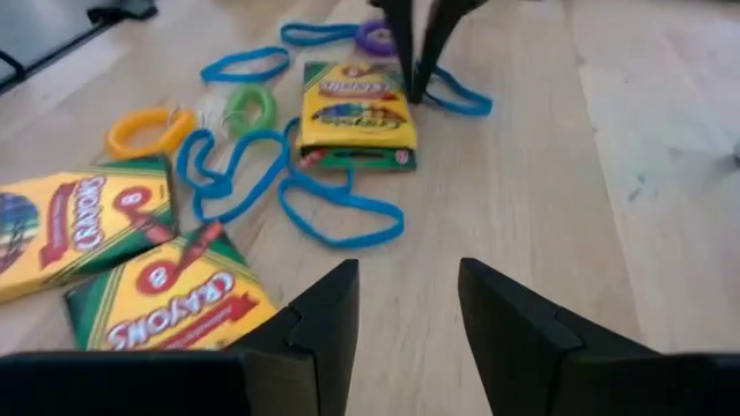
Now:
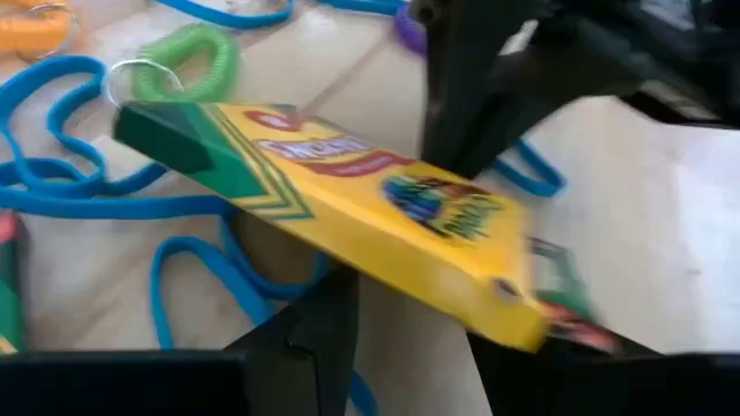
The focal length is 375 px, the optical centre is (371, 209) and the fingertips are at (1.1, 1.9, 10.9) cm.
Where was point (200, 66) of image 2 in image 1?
[254, 108]
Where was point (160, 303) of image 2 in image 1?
[289, 210]
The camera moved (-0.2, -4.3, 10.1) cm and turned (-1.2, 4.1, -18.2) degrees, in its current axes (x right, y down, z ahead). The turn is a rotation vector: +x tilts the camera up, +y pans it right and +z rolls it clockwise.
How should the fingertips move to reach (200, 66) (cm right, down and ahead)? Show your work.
In image 1: (254, 108)
Lens distortion: small
With the camera's turn undone = (254, 108) rotated by (1.2, -4.1, 18.2) degrees = (264, 61)
Disparity in x = 264 - 200 = 64 px
Pixels from centre = 264 - 371 = -107 px
Depth = (focal length * move right - pixels from centre * move ahead) / disparity = (375 * (-0.2) - (-107) * 10.1) / 64 = (-75 - (-1080.7)) / 64 = 1005.7 / 64 = 15.7 cm
Right of the camera = (x - centre x) * depth / focal length = (200 - 371) * 15.7 / 375 = -7.2 cm
Down from the camera = (y - centre y) * depth / focal length = (66 - 209) * 15.7 / 375 = -6.0 cm
Offset = (right, down, depth) - fingertips = (-7.2, -6.0, 15.7) - (1.1, 1.9, 10.9) = (-8.3, -7.9, 4.8) cm
If I closed now, would that point be between the fingertips? no
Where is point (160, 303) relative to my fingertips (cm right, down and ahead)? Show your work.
In image 1: (289, 210)
Lens distortion: small
With the camera's turn undone = (289, 210) rotated by (1.2, -4.1, 18.2) degrees = (266, 172)
Disparity in y = 172 - 303 = -131 px
Pixels from centre = 172 - 209 = -37 px
Depth = (focal length * move down - pixels from centre * move ahead) / disparity = (375 * (-4.3) - (-37) * 10.1) / (-131) = (-1612.5 - (-373.7)) / (-131) = -1238.8 / (-131) = 9.5 cm
Right of the camera = (x - centre x) * depth / focal length = (160 - 371) * 9.5 / 375 = -5.3 cm
Down from the camera = (y - centre y) * depth / focal length = (303 - 209) * 9.5 / 375 = 2.4 cm
Offset = (right, down, depth) - fingertips = (-5.3, 2.4, 9.5) - (1.1, 1.9, 10.9) = (-6.4, 0.5, -1.4) cm
If I closed now, would that point be between the fingertips? no
